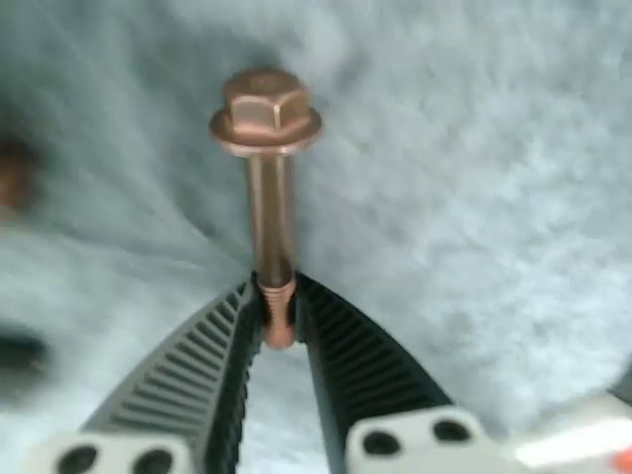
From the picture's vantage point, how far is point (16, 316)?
114mm

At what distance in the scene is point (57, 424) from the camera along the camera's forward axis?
146 mm

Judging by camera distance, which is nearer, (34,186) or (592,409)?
(34,186)

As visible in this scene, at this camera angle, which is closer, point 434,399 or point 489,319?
point 434,399

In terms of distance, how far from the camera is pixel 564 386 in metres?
0.181

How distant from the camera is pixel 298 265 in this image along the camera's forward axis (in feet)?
0.377

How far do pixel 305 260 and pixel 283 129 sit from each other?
4.2cm

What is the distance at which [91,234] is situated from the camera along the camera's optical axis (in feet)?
0.334

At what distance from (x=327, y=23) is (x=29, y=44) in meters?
0.052

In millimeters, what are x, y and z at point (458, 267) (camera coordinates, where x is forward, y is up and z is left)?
(127, -8, -41)

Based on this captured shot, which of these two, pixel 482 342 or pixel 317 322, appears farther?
pixel 482 342

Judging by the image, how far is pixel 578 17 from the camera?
8.8cm

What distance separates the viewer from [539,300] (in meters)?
0.142

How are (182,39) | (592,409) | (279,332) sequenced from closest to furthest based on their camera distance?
(182,39) < (279,332) < (592,409)

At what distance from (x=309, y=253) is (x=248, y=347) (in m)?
0.028

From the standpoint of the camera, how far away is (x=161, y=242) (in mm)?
106

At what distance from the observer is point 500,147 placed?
104mm

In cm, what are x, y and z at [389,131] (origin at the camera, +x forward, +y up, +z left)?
(9.7, 2.4, -1.6)

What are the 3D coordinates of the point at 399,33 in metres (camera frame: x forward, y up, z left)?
(0.084, 0.039, -0.016)

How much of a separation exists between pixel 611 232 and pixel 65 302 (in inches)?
5.92

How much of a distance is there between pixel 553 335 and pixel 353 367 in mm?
97

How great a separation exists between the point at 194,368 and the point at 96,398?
0.068 metres

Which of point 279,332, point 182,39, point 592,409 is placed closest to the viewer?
point 182,39
